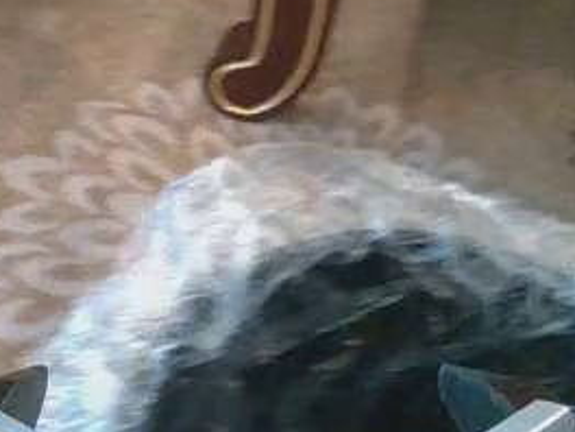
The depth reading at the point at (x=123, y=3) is 86.0 centimetres.
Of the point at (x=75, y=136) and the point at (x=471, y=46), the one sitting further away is the point at (x=471, y=46).
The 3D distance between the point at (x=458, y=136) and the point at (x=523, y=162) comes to 6.4 centimetres.
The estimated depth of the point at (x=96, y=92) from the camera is 75.6 centimetres.
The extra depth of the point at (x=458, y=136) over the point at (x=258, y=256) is 52.9 centimetres.
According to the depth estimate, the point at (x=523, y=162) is 82.1 centimetres from the camera.
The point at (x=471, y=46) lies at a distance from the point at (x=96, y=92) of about 41.5 centimetres.
